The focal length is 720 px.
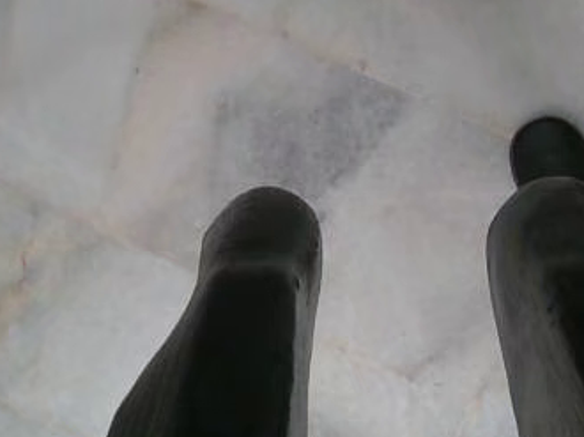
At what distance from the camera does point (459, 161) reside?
600 mm

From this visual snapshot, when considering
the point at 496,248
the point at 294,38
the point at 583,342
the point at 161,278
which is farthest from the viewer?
the point at 161,278

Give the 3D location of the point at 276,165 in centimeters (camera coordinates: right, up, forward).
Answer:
(-1.3, 4.7, 64.6)

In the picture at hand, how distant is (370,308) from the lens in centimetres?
64.8

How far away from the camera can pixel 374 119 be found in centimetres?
61.4

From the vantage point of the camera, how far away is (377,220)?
2.069 ft

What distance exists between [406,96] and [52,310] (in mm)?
410

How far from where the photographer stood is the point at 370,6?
0.60 m

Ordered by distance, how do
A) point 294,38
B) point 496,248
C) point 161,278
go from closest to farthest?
point 496,248 → point 294,38 → point 161,278

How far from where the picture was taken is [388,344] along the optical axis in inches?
25.60

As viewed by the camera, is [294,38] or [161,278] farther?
[161,278]

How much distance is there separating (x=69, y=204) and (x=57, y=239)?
39mm

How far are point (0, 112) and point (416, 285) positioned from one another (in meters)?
0.43

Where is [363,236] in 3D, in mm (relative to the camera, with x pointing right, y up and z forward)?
(64, -16, 637)

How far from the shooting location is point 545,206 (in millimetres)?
89

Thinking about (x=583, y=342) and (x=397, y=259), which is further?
(x=397, y=259)

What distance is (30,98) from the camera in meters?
0.70

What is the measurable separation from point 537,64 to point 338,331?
11.48 inches

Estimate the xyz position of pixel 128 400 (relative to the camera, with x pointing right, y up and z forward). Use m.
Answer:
(-0.016, -0.018, 0.073)

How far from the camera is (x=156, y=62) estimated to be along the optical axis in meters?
0.66

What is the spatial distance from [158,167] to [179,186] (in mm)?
27

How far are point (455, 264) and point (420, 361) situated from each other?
0.315 ft

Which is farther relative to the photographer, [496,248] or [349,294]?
[349,294]
